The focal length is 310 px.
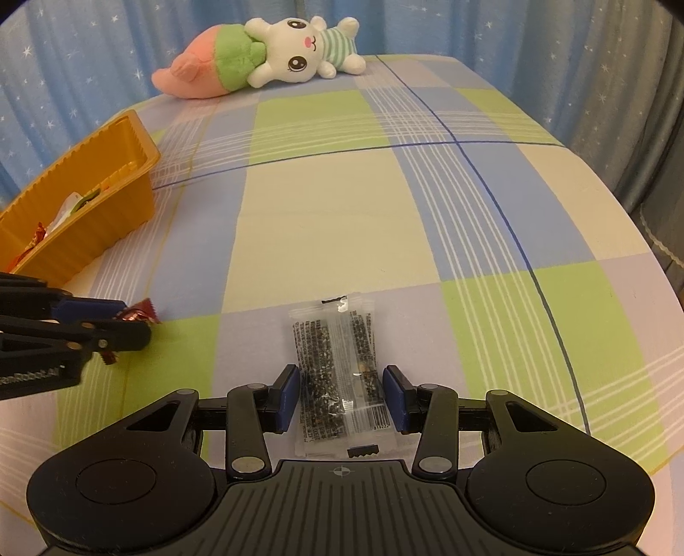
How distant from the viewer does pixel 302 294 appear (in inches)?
8.17

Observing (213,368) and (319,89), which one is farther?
(319,89)

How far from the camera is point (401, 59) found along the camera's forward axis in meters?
0.49

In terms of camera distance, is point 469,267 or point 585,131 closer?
point 469,267

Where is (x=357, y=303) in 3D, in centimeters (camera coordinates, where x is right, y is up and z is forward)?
(0.8, -0.4, 15.9)

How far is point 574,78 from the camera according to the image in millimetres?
558

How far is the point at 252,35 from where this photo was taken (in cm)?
36.7

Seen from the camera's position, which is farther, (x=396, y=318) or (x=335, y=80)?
(x=335, y=80)

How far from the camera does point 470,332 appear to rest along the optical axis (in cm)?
18.2

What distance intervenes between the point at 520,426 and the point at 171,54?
0.86 meters

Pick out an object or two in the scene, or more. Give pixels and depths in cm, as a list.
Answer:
- candy (143, 314): 17.9 cm
- orange tray (86, 223): 20.7 cm
- plush (265, 56): 39.1 cm

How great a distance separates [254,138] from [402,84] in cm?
24.9

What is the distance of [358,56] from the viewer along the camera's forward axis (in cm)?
41.9

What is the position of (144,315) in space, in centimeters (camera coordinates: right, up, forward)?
(-12.8, -1.3, 18.0)

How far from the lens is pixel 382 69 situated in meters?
0.45

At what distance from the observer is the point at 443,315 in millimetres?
191

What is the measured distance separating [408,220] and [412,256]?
0.118 ft

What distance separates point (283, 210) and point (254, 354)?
12.6 cm
